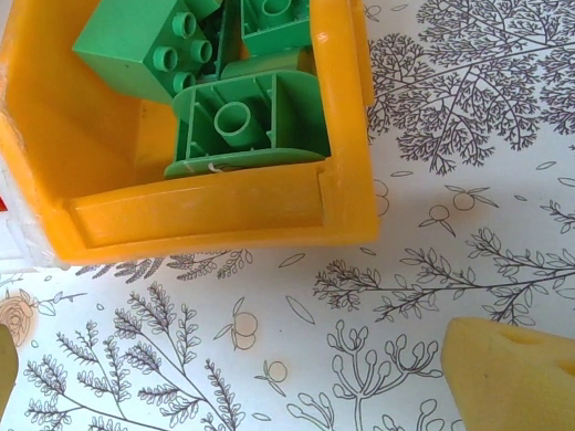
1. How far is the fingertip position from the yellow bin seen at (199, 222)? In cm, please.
5.6
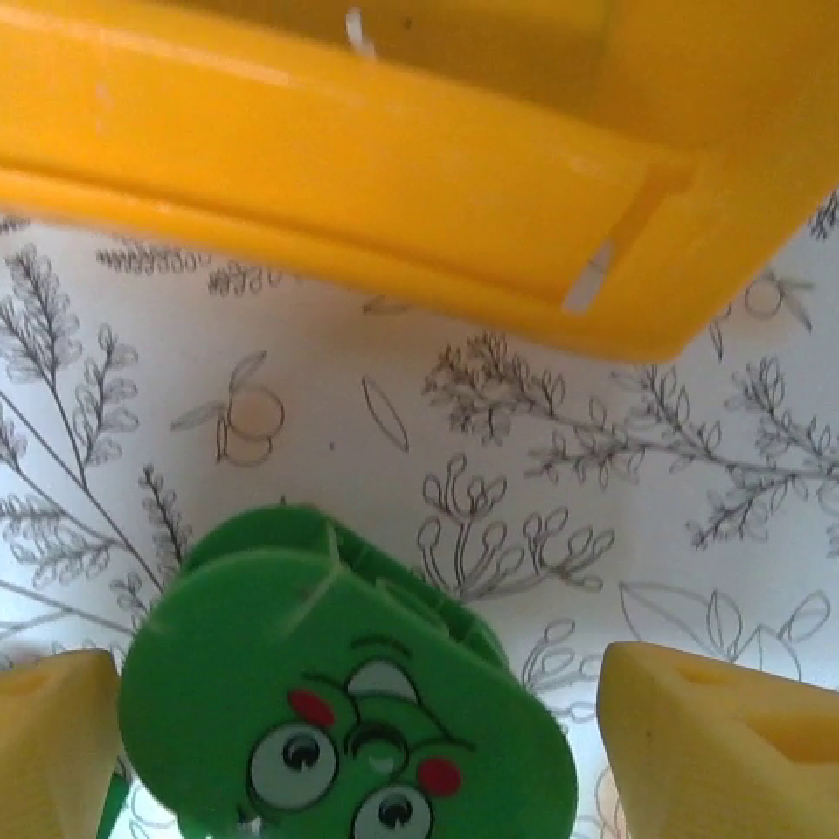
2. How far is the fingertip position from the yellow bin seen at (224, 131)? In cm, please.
7.1
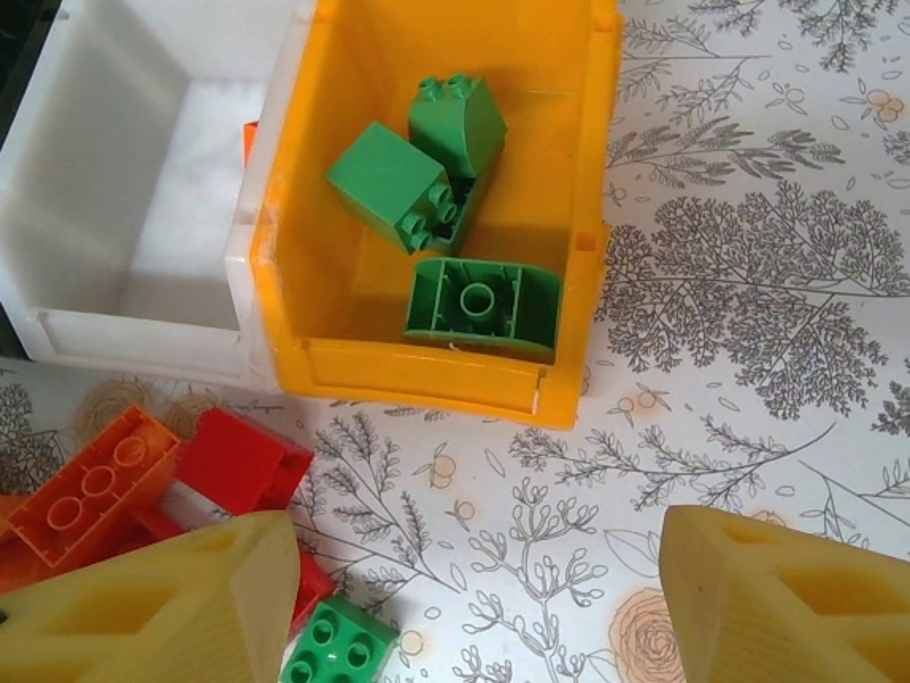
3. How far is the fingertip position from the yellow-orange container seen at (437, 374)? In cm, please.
14.4
